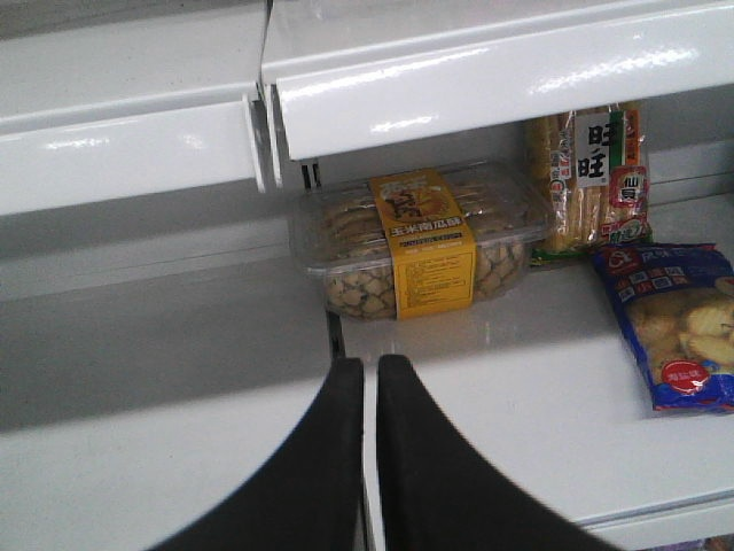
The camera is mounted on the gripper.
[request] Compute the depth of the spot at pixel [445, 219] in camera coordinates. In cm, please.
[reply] Roughly 51 centimeters from the viewpoint.
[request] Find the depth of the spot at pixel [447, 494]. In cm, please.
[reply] Somewhere near 7 centimeters.
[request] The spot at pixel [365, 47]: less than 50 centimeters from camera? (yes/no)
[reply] Yes
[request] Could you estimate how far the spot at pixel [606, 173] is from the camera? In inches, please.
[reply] Approximately 22 inches.
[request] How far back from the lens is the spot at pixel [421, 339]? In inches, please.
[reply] 21 inches from the camera.
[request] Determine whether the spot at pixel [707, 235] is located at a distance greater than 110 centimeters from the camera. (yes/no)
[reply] No
